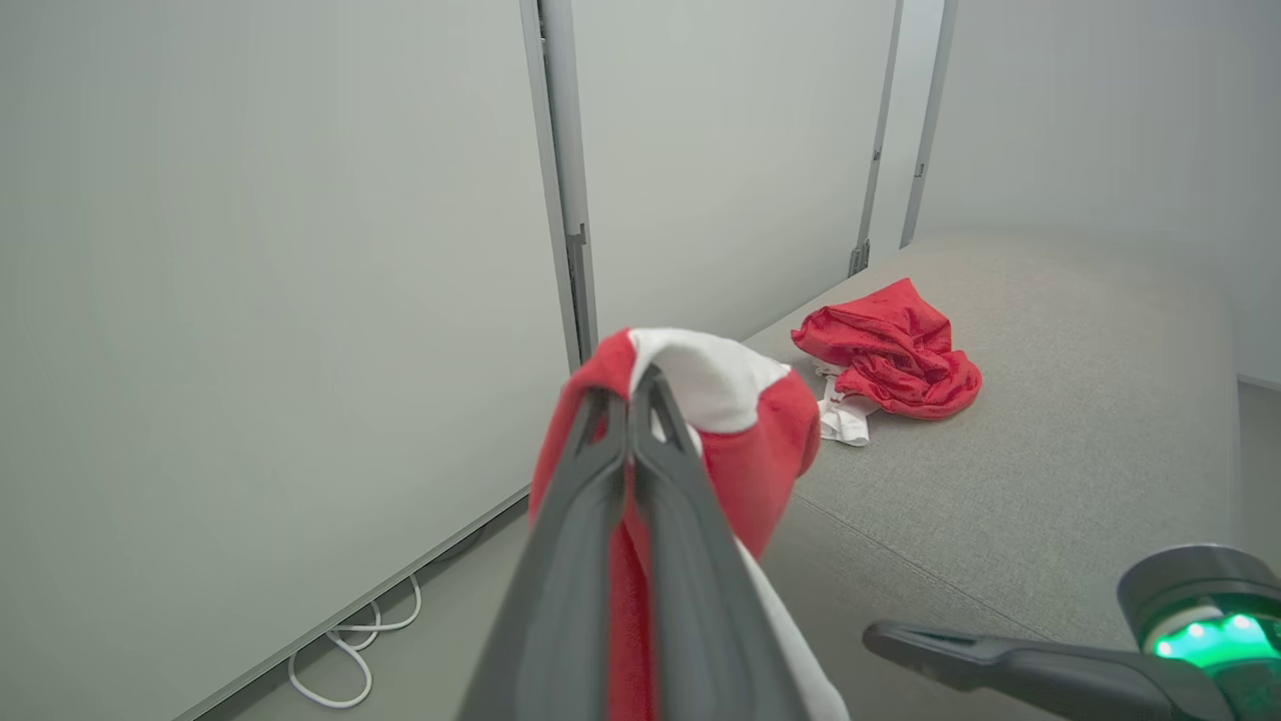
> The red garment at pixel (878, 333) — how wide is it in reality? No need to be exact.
155 millimeters wide.
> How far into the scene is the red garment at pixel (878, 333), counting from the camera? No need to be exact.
Somewhere near 517 millimeters.
